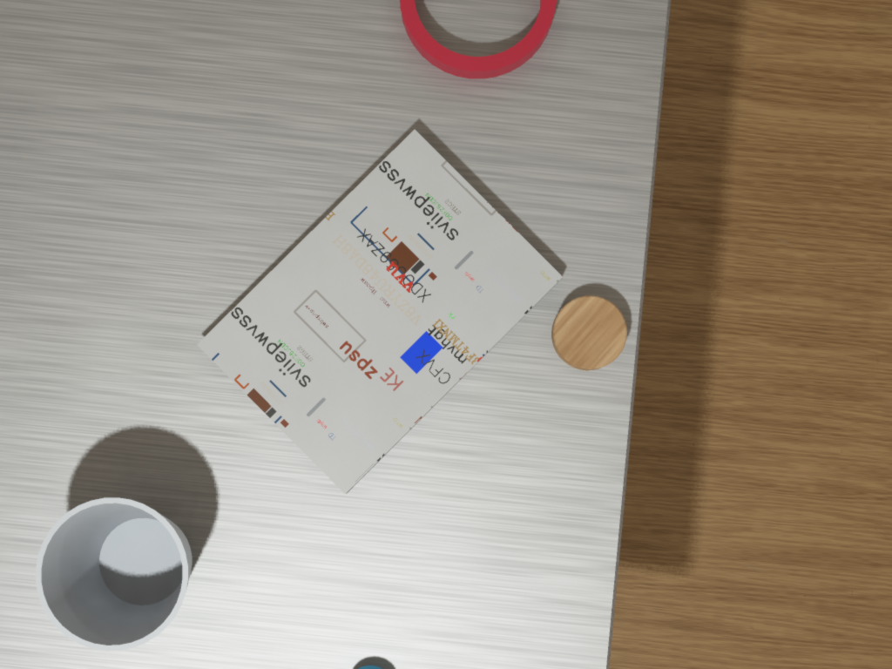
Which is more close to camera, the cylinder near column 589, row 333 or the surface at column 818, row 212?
The cylinder near column 589, row 333

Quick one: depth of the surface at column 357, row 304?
1.107 metres

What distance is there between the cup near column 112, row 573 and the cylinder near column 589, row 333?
0.316 metres

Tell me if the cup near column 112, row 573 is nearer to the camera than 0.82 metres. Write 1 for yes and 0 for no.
0

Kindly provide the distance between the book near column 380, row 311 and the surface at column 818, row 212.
0.794 metres

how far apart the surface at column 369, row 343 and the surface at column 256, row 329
0.067 metres

